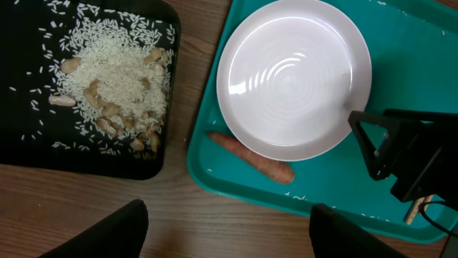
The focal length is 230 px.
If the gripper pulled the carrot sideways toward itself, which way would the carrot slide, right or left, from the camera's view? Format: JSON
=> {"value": "left"}
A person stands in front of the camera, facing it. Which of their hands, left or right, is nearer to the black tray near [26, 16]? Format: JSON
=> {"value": "right"}
